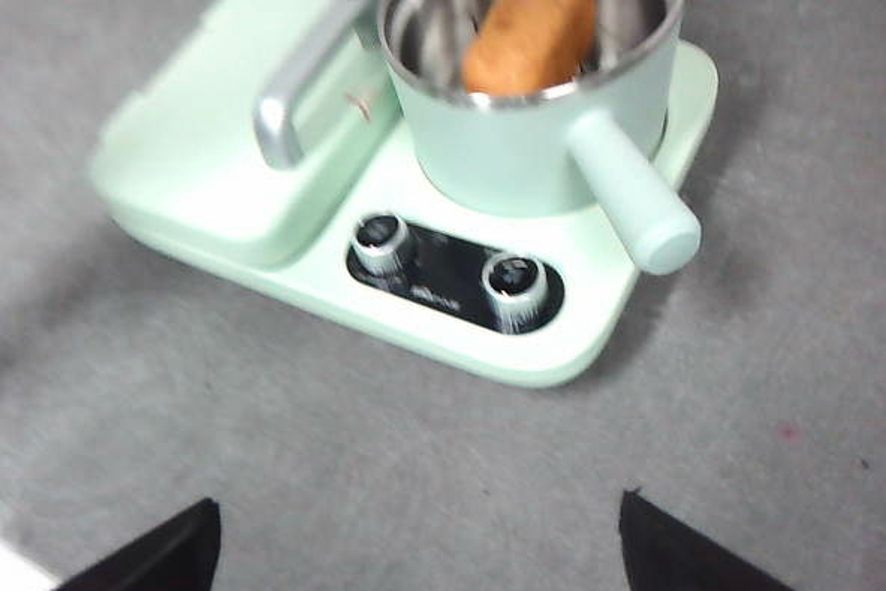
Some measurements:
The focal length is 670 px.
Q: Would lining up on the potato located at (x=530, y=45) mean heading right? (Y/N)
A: Y
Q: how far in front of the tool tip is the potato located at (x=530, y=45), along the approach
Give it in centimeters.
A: 27.4 cm
